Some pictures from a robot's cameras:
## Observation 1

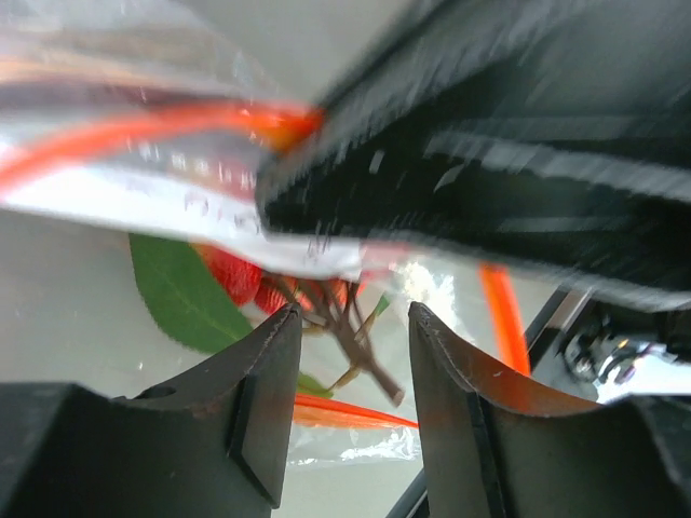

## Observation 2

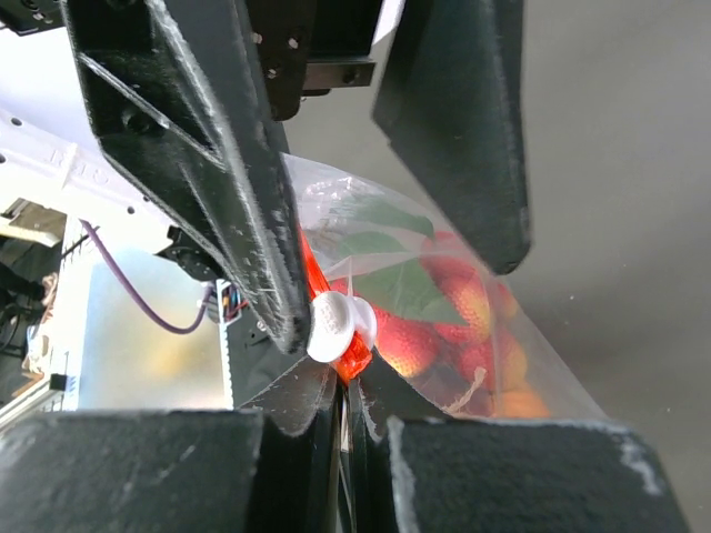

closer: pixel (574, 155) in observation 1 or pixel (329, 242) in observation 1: pixel (574, 155) in observation 1
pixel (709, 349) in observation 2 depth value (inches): 11.4
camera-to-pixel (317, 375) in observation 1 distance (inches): 11.9
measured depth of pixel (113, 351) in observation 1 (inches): 9.2
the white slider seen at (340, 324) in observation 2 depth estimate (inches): 4.2
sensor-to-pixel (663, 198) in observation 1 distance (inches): 2.6
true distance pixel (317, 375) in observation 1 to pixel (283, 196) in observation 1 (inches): 9.7
